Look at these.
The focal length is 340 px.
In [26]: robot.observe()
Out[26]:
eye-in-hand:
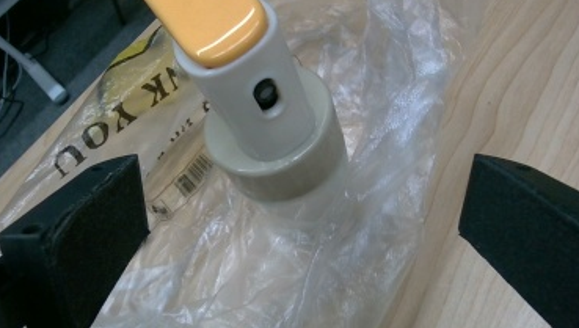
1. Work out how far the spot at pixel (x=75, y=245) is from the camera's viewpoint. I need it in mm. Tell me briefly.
Roughly 64 millimetres from the viewpoint.
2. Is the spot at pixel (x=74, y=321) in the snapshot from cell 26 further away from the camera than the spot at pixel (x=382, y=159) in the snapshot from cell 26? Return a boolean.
False
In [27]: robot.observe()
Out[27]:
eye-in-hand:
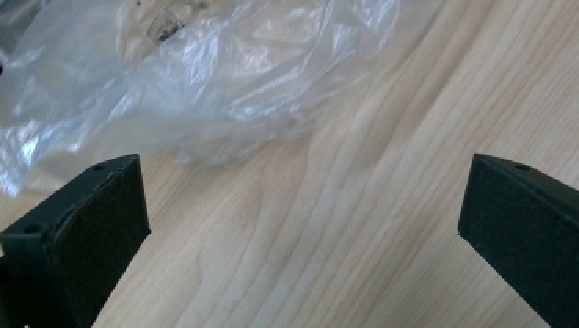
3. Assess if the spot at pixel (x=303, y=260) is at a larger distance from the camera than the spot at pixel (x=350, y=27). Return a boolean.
False
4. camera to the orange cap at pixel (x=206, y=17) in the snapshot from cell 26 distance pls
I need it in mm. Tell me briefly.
Somewhere near 96 millimetres.
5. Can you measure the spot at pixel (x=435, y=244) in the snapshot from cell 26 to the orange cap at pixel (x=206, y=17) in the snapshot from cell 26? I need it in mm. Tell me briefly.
Roughly 178 millimetres.
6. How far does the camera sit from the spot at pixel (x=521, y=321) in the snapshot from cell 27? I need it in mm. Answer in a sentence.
The camera is 123 millimetres from the spot at pixel (x=521, y=321) in the snapshot from cell 27.
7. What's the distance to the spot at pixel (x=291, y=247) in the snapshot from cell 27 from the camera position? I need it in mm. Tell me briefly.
Approximately 163 millimetres.
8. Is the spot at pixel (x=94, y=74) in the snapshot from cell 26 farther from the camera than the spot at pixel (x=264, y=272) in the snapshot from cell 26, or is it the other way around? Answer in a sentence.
My answer is the spot at pixel (x=94, y=74) in the snapshot from cell 26.
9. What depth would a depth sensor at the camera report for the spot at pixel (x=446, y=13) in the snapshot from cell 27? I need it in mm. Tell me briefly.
178 millimetres or so.
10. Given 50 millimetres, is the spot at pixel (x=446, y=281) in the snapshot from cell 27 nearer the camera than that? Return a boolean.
False
